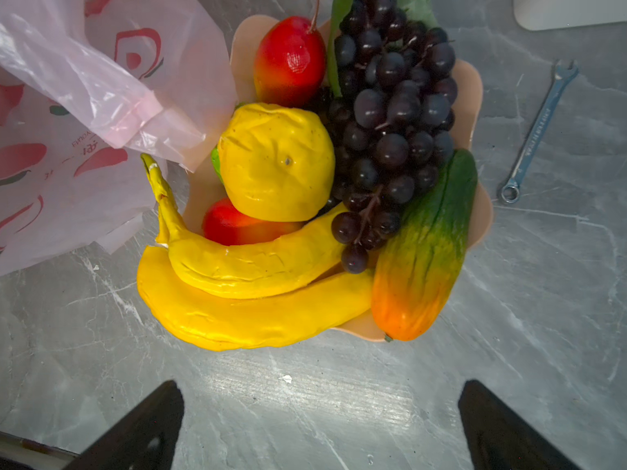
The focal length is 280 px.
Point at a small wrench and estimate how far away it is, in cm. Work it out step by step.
Pixel: (537, 135)
Edges: (502, 202), (567, 65)
Apparent span = √((567 − 502)² + (202 − 65)²) = 152 px
True span ≈ 12.6 cm
Depth = focal length × true span / apparent span = 280 × 12.6 / 152 = 23.2 cm
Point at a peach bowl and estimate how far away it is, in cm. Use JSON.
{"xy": [471, 84], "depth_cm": 19.2}
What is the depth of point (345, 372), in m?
0.264
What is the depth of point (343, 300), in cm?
19.0
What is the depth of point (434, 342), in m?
0.251
